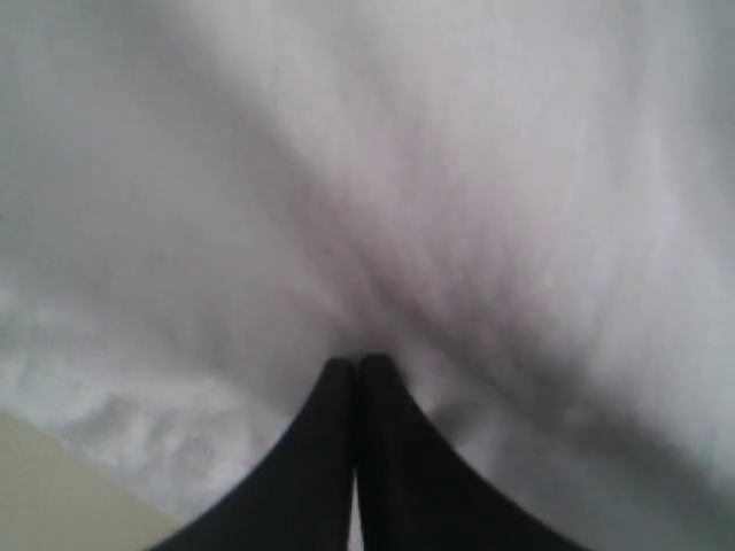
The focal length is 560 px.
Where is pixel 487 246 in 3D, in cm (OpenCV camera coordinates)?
(2.1, -0.1, 9.9)

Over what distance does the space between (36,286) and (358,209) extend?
0.228ft

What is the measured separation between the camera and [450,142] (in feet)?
0.31

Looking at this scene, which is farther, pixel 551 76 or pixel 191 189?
pixel 191 189

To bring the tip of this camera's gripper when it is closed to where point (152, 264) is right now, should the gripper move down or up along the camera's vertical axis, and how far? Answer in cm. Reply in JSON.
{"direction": "up", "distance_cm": 2.9}

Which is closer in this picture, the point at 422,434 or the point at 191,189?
the point at 422,434

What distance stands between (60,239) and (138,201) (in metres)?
0.02

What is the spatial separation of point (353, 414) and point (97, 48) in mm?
77

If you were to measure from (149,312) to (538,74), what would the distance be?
0.09m

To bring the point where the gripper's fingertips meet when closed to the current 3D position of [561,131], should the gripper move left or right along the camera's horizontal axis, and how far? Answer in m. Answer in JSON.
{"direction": "right", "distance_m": 0.031}

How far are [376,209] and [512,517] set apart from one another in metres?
0.06

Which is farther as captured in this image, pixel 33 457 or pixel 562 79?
pixel 33 457

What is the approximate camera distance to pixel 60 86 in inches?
4.01

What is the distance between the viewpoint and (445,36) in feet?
0.28

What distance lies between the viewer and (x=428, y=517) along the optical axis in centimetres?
6.6

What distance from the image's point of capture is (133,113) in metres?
0.10

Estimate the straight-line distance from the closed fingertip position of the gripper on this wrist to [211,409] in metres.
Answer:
0.03

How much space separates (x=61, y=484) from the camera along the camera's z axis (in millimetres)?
133

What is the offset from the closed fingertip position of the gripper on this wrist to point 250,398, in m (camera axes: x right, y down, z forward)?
(-0.024, 0.000, 0.003)

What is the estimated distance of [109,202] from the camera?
11.1 cm

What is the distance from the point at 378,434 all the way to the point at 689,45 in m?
0.07

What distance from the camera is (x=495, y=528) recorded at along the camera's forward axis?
0.209 ft

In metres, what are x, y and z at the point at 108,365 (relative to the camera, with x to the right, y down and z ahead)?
(-0.056, 0.025, 0.124)

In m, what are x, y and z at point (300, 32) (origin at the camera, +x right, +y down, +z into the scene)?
(-0.011, -0.035, 0.092)

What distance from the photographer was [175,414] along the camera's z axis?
12.5 cm
